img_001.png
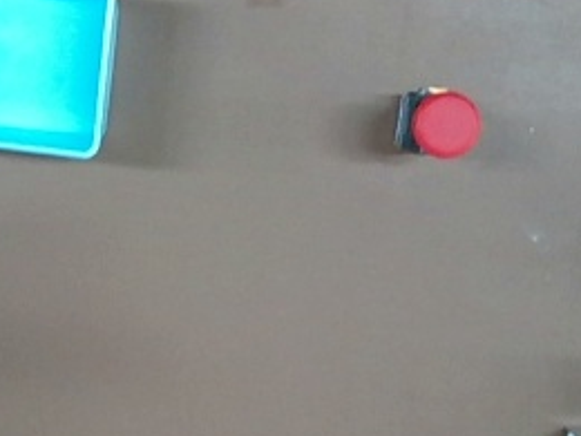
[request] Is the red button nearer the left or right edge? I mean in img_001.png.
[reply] Right.
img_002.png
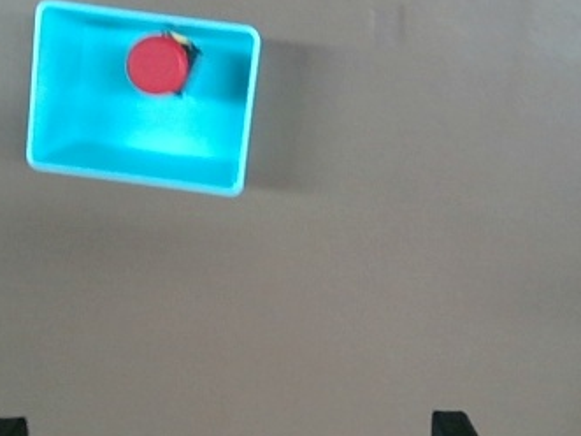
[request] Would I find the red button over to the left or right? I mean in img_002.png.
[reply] Left.
